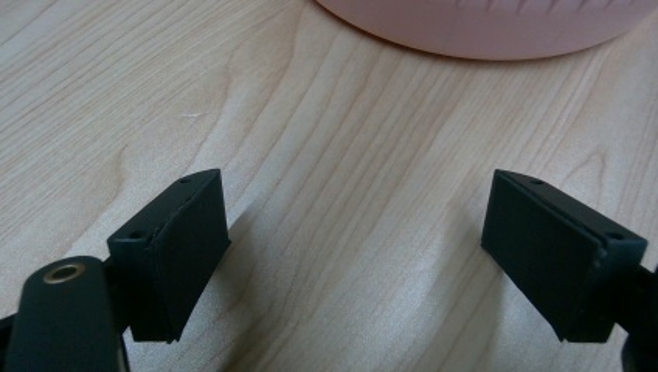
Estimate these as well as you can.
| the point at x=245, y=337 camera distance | 0.09 m |
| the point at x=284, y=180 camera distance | 0.11 m |
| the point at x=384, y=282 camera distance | 0.10 m |
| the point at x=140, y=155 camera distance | 0.12 m |
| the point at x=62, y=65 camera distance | 0.14 m |
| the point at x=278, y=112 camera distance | 0.13 m |
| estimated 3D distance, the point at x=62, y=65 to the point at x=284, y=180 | 0.11 m |
